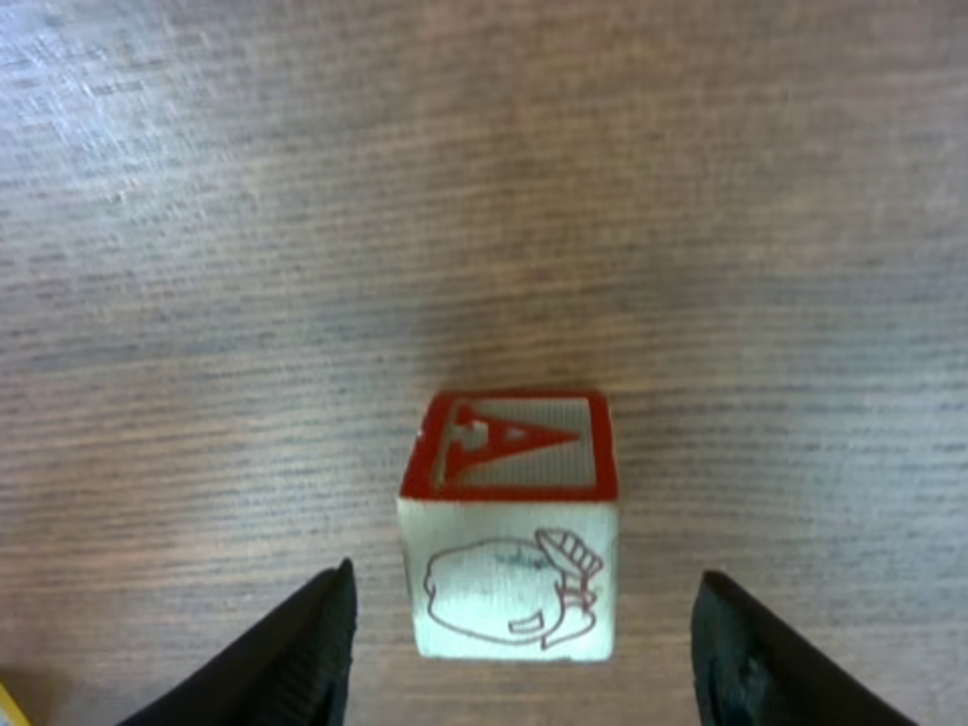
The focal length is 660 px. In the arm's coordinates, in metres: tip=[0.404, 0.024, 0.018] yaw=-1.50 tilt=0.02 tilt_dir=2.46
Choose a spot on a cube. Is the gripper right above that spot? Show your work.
Cube: pixel (505, 505)
Where the gripper would land: (522, 601)
Offset right in the picture ~ -0.003 m
Offset up in the picture ~ 0.021 m
Picture right, in the arm's axes = (cos(yaw), sin(yaw)) = (cos(-1.50), sin(-1.50)) = (0.071, -0.997)
Picture up, in the arm's axes = (-sin(yaw), cos(yaw)) = (0.997, 0.071)
Move = offset right * picture right + offset up * picture up = -0.003 * (0.071, -0.997) + 0.021 * (0.997, 0.071) = (0.021, 0.004) m
New position = tip + move = (0.404, 0.024) + (0.021, 0.004) = (0.425, 0.028) m
Distance to move = sqrt(0.021**2 + 0.004**2) = 0.021 m
Lined up (within 0.02 m)? 0.021 >= 0.02, so no
